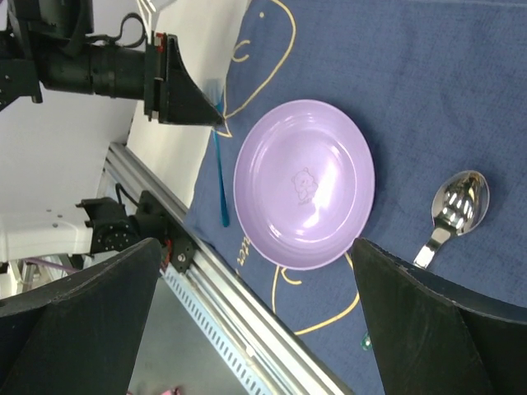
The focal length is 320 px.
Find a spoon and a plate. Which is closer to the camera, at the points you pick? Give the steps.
Spoon: pixel (459, 205), depth ≈ 27.2 cm
Plate: pixel (305, 174), depth ≈ 39.7 cm
Compare the depths: 27.2 < 39.7
Answer: spoon
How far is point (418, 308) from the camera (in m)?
0.088
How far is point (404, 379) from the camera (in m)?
0.096
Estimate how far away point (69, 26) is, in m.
0.319
